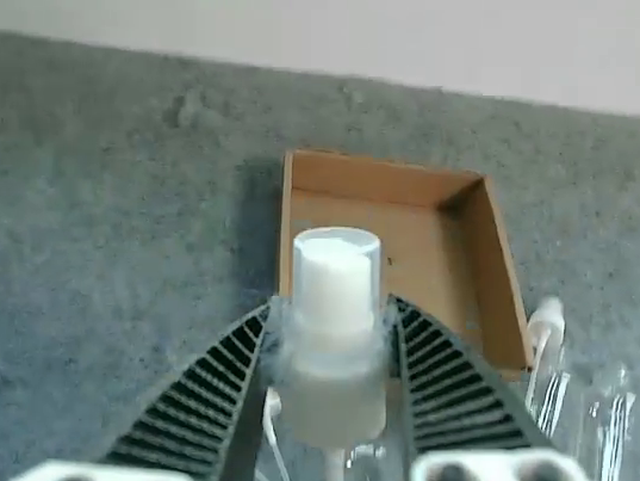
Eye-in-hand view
[INFO] 3D distance between the surface at (253,365) and the box near (502,276): 0.27 m.
[INFO] estimated 3D distance, the surface at (314,42) to the surface at (259,184): 0.14 m.
[INFO] more distant: the box near (502,276) or the surface at (523,222): The surface at (523,222).
[INFO] the surface at (181,357) observed depth: 0.32 m.
[INFO] the surface at (253,365) z-depth: 0.11 m.
[INFO] the surface at (236,356) camera depth: 0.11 m.
[INFO] the surface at (259,184) camera distance: 0.41 m.
[INFO] camera depth of the surface at (314,42): 0.46 m.
